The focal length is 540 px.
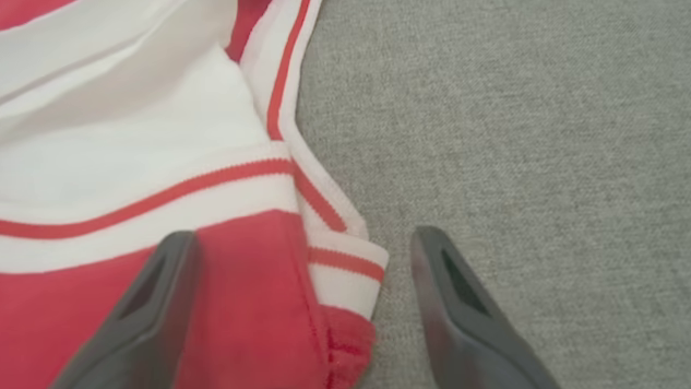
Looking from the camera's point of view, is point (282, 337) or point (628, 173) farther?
point (628, 173)

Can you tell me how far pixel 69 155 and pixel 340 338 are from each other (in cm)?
10.7

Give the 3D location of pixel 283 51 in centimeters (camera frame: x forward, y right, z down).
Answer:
(18.8, -2.1, -4.9)

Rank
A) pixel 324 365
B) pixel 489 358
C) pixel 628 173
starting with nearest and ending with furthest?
pixel 489 358
pixel 324 365
pixel 628 173

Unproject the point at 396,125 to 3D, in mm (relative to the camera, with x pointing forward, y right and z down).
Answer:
(160, 15, -20)

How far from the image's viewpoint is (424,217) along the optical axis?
137 mm

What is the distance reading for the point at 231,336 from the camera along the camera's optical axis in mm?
116

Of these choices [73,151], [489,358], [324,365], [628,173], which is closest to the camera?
[489,358]

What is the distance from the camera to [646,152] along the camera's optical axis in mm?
145

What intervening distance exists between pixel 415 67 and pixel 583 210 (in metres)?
0.072

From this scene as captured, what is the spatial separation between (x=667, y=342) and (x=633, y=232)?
0.093ft

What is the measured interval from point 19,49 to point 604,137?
190mm

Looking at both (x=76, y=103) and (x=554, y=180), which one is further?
(x=76, y=103)

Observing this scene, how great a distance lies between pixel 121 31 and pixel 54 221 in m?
0.079

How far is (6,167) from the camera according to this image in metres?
0.162

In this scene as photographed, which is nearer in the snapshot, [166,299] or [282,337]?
[166,299]

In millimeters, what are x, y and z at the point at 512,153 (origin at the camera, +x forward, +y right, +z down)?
(149, 46, -11)

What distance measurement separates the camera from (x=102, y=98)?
0.565 ft

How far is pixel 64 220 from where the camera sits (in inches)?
5.70

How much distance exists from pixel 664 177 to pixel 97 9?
0.187 m

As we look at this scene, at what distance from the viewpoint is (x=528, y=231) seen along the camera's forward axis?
132 millimetres

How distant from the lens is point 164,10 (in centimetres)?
19.3

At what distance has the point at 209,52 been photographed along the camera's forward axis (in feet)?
0.608
